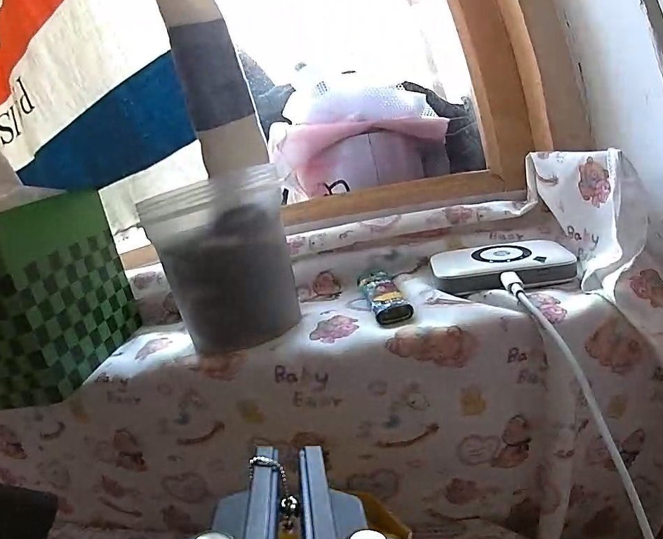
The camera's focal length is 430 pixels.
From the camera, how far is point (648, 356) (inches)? 8.3 inches.
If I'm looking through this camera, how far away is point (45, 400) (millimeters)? 232 millimeters.
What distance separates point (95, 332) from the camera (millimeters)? 283 millimeters.
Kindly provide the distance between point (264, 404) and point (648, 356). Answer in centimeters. 24.1 centimeters.
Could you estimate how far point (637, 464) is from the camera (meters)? 0.230 meters.
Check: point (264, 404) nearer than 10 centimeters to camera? Nope.
